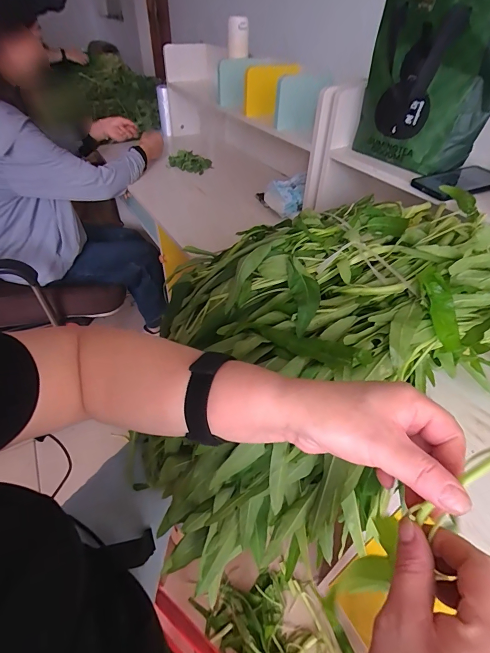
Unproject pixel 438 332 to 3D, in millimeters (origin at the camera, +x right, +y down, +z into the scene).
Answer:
(233, 7, 412)

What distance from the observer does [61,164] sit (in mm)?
882

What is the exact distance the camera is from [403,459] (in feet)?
0.693

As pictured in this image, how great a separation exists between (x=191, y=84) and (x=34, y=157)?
64.2cm

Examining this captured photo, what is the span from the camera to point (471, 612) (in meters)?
0.172

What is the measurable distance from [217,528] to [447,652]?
0.309 m

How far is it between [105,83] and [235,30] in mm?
995

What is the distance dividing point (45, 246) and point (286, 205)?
2.354ft

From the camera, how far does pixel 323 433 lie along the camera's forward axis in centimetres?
22.7

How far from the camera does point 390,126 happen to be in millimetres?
656

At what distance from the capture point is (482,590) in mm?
177

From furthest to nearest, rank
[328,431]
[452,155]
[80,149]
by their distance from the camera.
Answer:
[80,149]
[452,155]
[328,431]

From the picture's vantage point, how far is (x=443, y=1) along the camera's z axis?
1.726 ft

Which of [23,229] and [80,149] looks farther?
[80,149]

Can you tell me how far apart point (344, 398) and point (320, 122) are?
72.0 cm

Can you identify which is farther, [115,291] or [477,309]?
[115,291]

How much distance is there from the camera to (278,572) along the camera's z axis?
0.992 meters

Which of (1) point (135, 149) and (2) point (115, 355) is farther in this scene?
(1) point (135, 149)

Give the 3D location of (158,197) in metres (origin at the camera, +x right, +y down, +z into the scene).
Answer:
(-0.294, -0.436, 1.162)

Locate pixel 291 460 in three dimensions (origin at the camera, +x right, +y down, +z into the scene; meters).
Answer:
(0.052, 0.149, 0.381)

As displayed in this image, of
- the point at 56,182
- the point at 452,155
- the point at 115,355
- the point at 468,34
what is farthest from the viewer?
the point at 56,182

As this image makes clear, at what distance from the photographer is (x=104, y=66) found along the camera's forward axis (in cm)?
196.1

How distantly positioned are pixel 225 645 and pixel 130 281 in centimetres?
110.9
